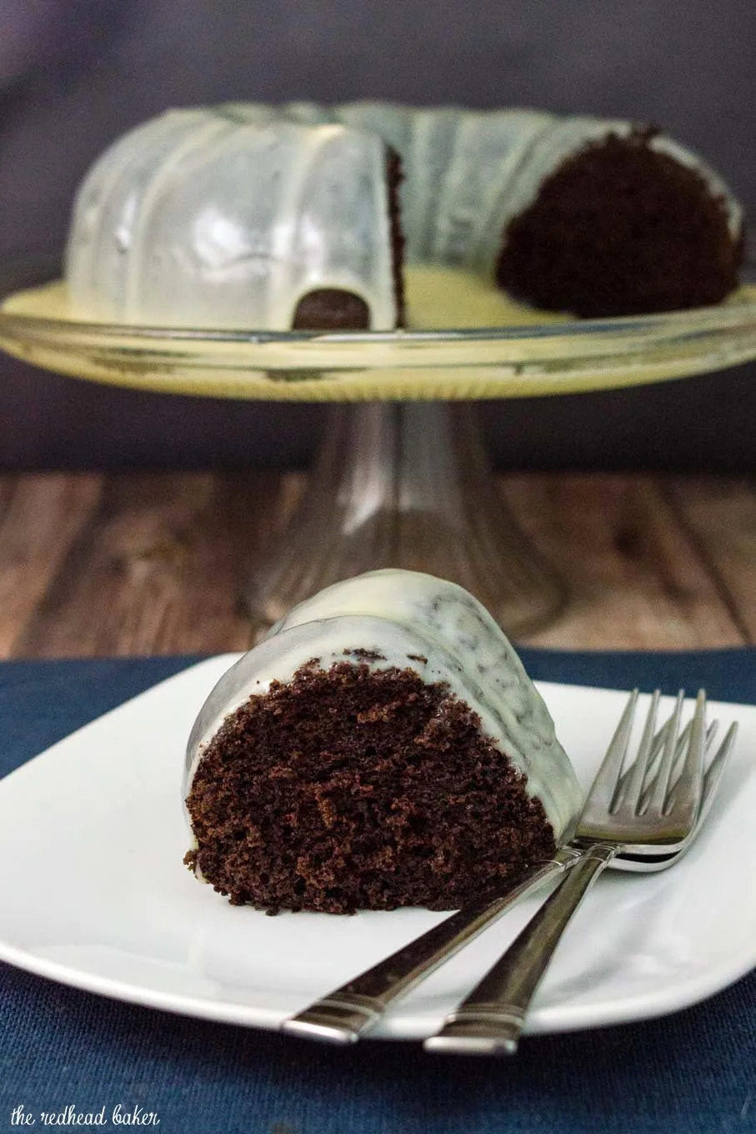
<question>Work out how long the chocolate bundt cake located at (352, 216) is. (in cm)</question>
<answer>23.3</answer>
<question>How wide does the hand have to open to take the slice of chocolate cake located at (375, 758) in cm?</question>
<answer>8.2</answer>
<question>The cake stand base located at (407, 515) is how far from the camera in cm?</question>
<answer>77.9</answer>
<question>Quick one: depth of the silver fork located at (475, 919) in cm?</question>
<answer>51.5</answer>
